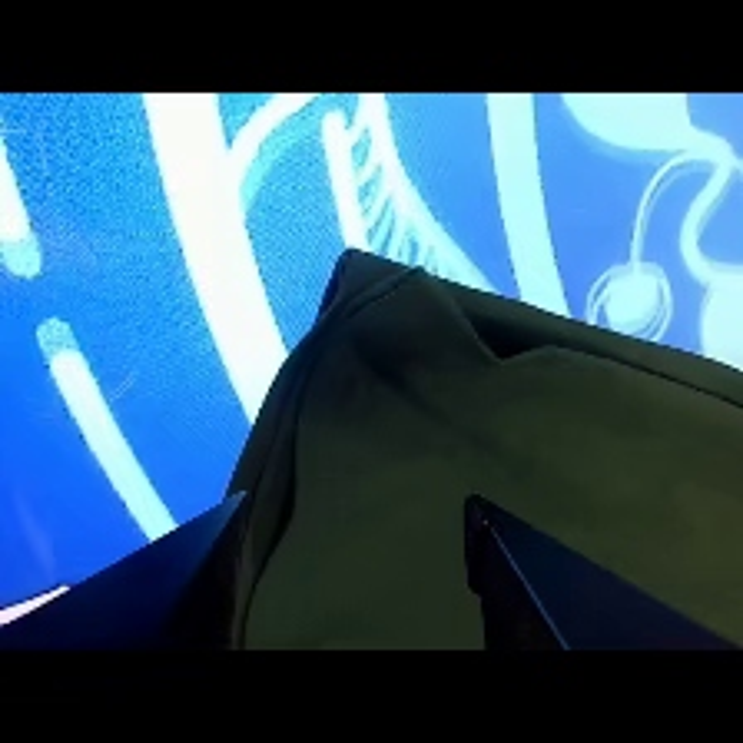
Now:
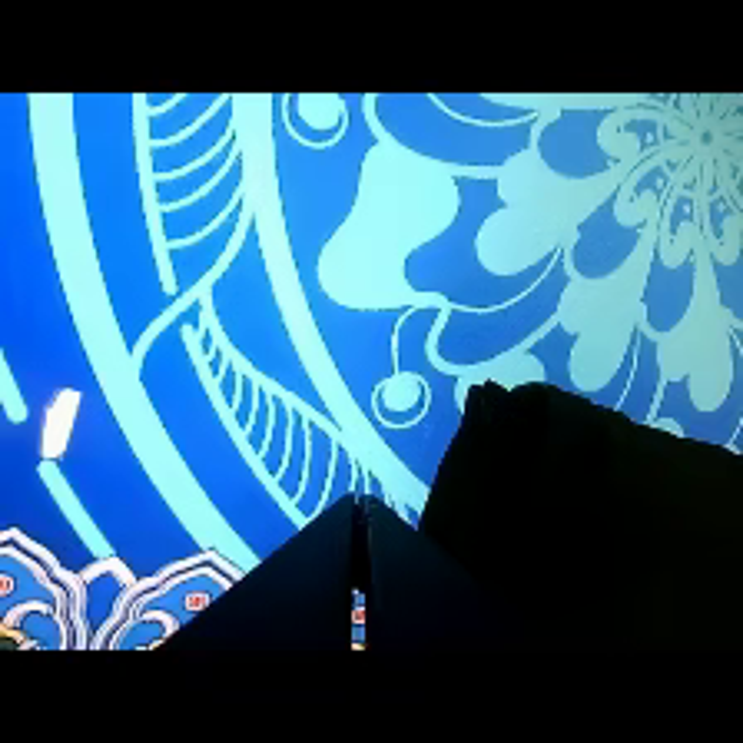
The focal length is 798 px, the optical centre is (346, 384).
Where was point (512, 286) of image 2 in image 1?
out of view
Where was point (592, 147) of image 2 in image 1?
out of view
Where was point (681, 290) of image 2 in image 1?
out of view
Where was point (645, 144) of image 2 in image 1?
out of view
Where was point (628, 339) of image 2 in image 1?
out of view
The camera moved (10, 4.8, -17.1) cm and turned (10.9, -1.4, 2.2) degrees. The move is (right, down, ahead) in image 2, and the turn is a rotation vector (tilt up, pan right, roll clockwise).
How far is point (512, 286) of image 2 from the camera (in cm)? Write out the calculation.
In image 1: out of view, so can't triangulate
Depth by eye ~ 49.4 cm
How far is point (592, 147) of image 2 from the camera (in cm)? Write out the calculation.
In image 1: out of view, so can't triangulate
Depth by eye ~ 49.7 cm
